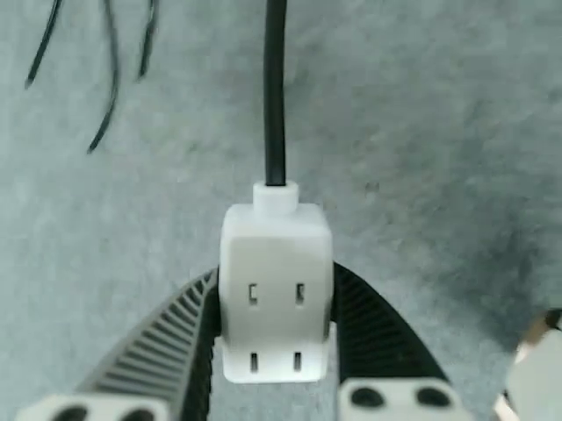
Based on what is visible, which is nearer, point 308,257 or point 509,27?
point 308,257

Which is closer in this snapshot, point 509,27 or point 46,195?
point 509,27

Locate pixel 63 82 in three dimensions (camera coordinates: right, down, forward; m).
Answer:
(-0.168, -0.101, 0.310)

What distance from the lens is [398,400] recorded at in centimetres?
7.1

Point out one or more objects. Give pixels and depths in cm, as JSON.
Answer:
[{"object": "white outlet socket", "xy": [277, 290], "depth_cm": 10.9}]

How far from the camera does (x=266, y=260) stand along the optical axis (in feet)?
0.35

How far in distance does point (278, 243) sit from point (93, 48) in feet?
0.88

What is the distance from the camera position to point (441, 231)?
24.2cm

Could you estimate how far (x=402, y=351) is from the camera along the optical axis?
3.49 inches

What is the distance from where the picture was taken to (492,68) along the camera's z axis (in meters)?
0.22

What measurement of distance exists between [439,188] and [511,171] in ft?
0.13

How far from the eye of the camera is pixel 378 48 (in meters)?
0.23

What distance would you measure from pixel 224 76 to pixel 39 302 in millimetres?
272

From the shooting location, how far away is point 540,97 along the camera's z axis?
8.37 inches

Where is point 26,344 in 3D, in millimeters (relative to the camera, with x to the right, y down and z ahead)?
(-243, 128, 382)

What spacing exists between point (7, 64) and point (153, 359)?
0.35 m

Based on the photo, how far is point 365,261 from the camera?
0.852 feet

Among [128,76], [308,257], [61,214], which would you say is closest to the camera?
[308,257]
